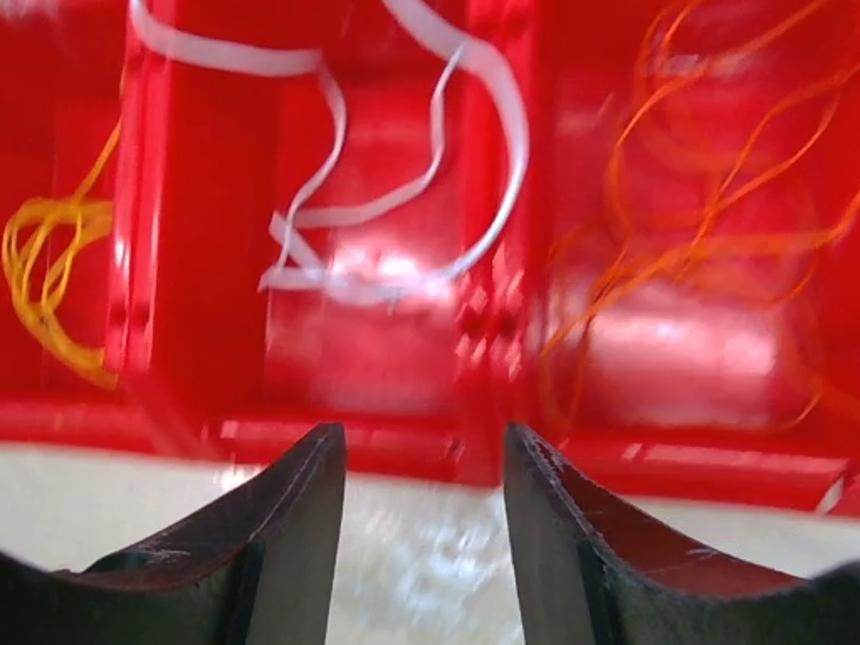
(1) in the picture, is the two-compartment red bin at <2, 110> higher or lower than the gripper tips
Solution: higher
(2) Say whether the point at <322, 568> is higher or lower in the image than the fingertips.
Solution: lower
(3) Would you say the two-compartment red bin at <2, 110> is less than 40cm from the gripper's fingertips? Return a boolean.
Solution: true
